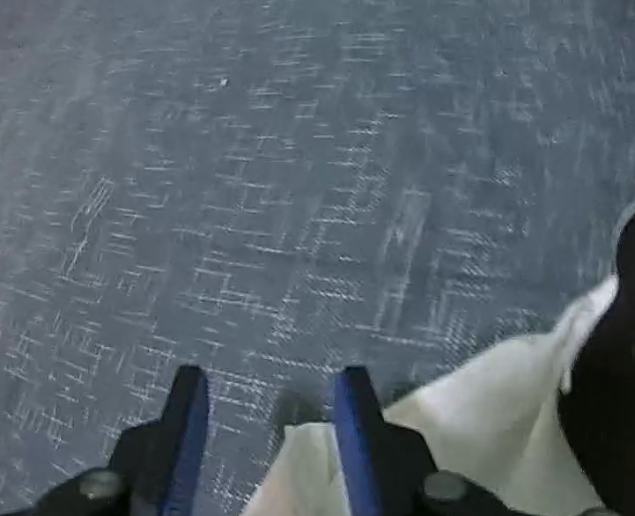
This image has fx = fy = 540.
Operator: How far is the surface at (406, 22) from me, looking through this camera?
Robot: The surface at (406, 22) sits about 21.3 centimetres away.
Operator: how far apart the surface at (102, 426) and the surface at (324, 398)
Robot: approx 8.3 centimetres
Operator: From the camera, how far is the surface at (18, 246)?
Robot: The camera is 23.2 centimetres from the surface at (18, 246).
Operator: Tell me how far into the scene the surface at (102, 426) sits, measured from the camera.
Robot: Approximately 17.7 centimetres.
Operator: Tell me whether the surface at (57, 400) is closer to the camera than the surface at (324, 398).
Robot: No
